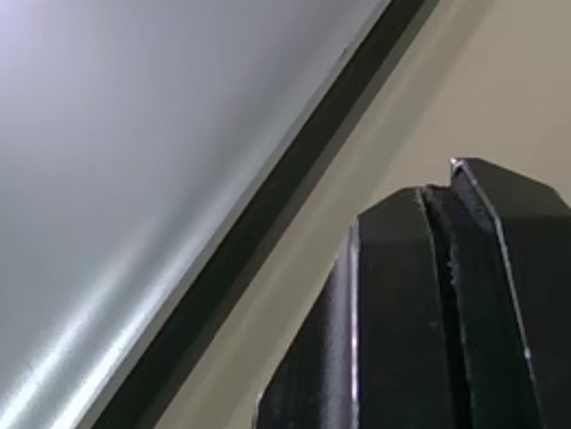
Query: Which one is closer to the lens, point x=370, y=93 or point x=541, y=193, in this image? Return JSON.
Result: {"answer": "point x=541, y=193"}
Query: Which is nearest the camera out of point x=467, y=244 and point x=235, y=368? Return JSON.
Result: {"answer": "point x=467, y=244"}
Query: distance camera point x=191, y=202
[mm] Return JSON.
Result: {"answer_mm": 156}
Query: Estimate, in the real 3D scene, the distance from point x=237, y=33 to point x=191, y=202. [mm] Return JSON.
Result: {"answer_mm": 41}
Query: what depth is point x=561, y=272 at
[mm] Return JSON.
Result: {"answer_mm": 69}
